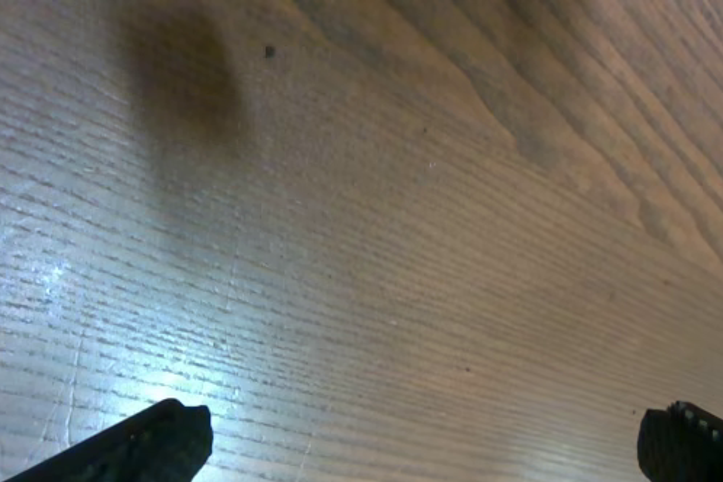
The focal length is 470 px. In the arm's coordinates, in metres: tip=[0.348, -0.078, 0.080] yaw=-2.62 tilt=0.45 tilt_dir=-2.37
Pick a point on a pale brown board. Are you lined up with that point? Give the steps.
Pale brown board: pixel (434, 234)
Spot straight below the gripper: (318, 276)
Offset right in the image: about 0.047 m
Offset up in the image: about 0.011 m
Image right, in the arm's axes = (cos(yaw), sin(yaw)) = (cos(-2.62), sin(-2.62)) = (-0.867, -0.498)
Image up, in the arm's axes = (-sin(yaw), cos(yaw)) = (0.498, -0.867)
Move = offset right * image right + offset up * image up = 0.047 * (-0.867, -0.498) + 0.011 * (0.498, -0.867) = (-0.035, -0.033) m
New position = tip + move = (0.348, -0.078) + (-0.035, -0.033) = (0.313, -0.111) m
Length of the move = sqrt((-0.035)^2 + (-0.033)^2) = 0.048 m
Lined up (within 0.02 m)? 0.048 >= 0.02, so no
